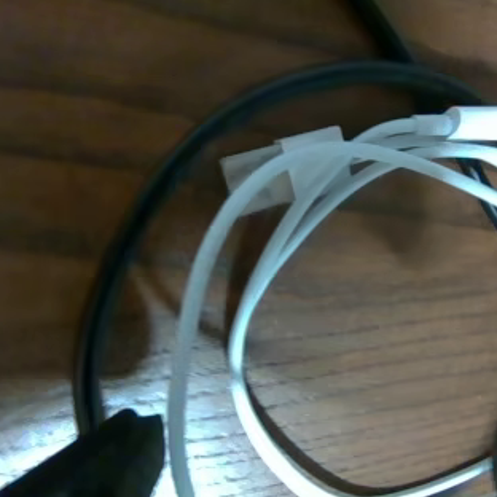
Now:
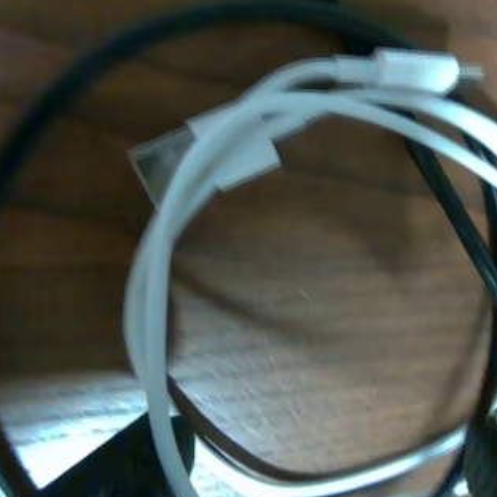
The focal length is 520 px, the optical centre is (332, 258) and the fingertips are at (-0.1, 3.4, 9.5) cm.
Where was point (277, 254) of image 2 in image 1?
[353, 288]
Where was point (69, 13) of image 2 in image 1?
[179, 86]
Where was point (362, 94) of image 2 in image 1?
[436, 149]
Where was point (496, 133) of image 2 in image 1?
out of view
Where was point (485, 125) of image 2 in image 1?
out of view
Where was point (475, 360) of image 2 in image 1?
out of view
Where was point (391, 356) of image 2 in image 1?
[453, 375]
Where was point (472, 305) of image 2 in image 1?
out of view
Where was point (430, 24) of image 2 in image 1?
[492, 73]
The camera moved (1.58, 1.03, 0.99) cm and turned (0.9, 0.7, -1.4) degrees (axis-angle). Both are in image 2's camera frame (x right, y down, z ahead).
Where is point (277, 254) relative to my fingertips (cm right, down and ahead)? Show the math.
In image 1: (353, 288)
Lens distortion: small
With the camera's turn undone = (353, 288) rotated by (-0.9, -0.7, 1.4) degrees = (346, 297)
Parallax in x = 346 - 277 = 69 px
Pixels from centre = 346 - 332 = 14 px
Depth = (focal length · move right - pixels from centre · move ahead) / parallax = (520 · 1.58 - 14 · 0.99) / 69 = (821.6 - 13.86) / 69 = 807.74 / 69 = 11.7 cm
Right of the camera = (x - centre x) · depth / focal length = (277 - 332) · 11.7 / 520 = -1.2 cm
Down from the camera = (y - centre y) · depth / focal length = (254 - 258) · 11.7 / 520 = -0.1 cm
Offset = (right, down, depth) - fingertips = (-1.2, -0.1, 11.7) - (-0.1, 3.4, 9.5) = (-1.1, -3.5, 2.2) cm
Between the fingers? no
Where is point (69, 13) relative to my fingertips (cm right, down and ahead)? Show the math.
In image 1: (179, 86)
Lens distortion: small
With the camera's turn undone = (179, 86) rotated by (-0.9, -0.7, 1.4) degrees = (177, 91)
Parallax in x = 177 - 69 = 108 px
Pixels from centre = 177 - 332 = -155 px
Depth = (focal length · move right - pixels from centre · move ahead) / parallax = (520 · 1.58 - (-155) · 0.99) / 108 = (821.6 - (-153.45)) / 108 = 975.05 / 108 = 9.0 cm
Right of the camera = (x - centre x) · depth / focal length = (69 - 332) · 9.0 / 520 = -4.6 cm
Down from the camera = (y - centre y) · depth / focal length = (13 - 258) · 9.0 / 520 = -4.2 cm
Offset = (right, down, depth) - fingertips = (-4.6, -4.2, 9.0) - (-0.1, 3.4, 9.5) = (-4.5, -7.6, -0.5) cm
Between the fingers? no
